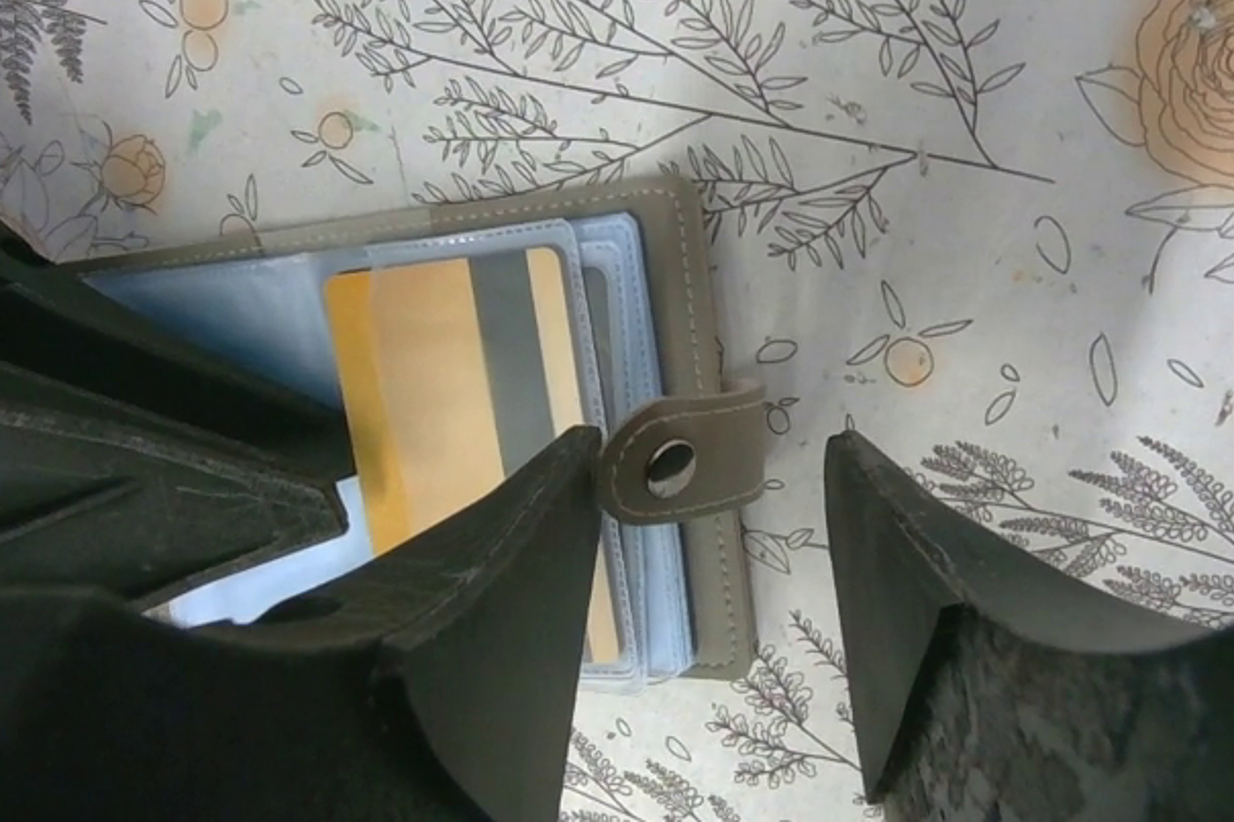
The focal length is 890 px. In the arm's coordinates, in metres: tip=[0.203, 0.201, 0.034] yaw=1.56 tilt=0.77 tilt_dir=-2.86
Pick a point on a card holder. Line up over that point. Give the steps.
Card holder: at (680, 459)
Where the gripper would land: (714, 448)
Offset right in the image ≈ -0.006 m
Offset up in the image ≈ -0.002 m
Image right, in the arm's axes = (cos(yaw), sin(yaw)) = (cos(1.56), sin(1.56)) = (0.011, 1.000)
Image up, in the arm's axes = (-sin(yaw), cos(yaw)) = (-1.000, 0.011)
Move = offset right · image right + offset up · image up = -0.006 · (0.011, 1.000) + (-0.002) · (-1.000, 0.011) = (0.002, -0.006) m
Target = tip + move = (0.203, 0.201) + (0.002, -0.006) = (0.205, 0.195) m
Distance to move = √(0.002² + (-0.006)²) = 0.006 m
Already lined up (within 0.02 m)? 0.006 < 0.02, so yes
